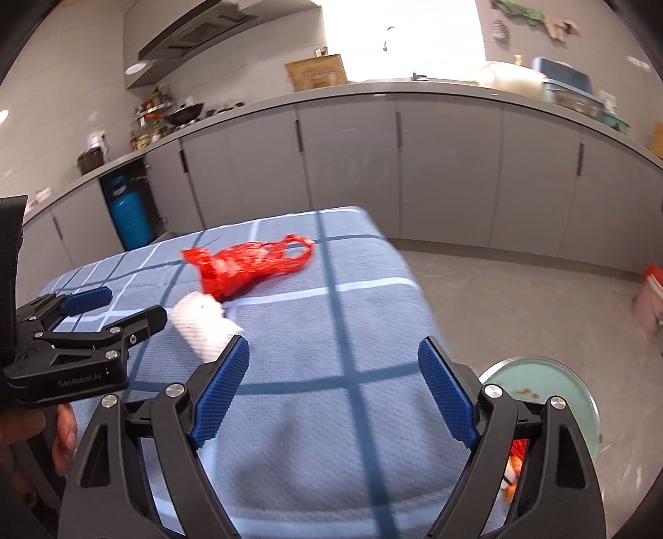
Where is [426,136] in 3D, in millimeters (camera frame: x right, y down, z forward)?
(368, -529, 847)

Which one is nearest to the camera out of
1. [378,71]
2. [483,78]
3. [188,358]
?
[188,358]

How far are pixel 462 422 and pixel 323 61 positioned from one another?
1.615 meters

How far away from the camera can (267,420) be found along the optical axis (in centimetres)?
15.0

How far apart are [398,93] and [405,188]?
0.403 metres

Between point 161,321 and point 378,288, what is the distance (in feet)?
0.635

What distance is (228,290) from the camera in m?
0.252

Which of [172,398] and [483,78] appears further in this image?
[483,78]

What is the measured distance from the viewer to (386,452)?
0.397 ft

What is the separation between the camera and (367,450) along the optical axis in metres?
0.125

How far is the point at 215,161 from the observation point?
1.216 metres

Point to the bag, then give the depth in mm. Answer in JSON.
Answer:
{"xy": [249, 268], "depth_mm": 262}

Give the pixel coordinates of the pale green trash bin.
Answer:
(551, 386)

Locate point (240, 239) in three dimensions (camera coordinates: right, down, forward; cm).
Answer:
(-14.0, -5.2, 37.4)

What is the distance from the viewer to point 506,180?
81.5 cm

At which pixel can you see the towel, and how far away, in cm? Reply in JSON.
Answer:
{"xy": [203, 324], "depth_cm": 19.6}

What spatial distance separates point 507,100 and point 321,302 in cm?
101.8

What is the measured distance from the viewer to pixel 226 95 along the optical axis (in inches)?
58.04

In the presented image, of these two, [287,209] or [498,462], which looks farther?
[287,209]

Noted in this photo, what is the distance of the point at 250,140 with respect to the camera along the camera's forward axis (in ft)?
3.568
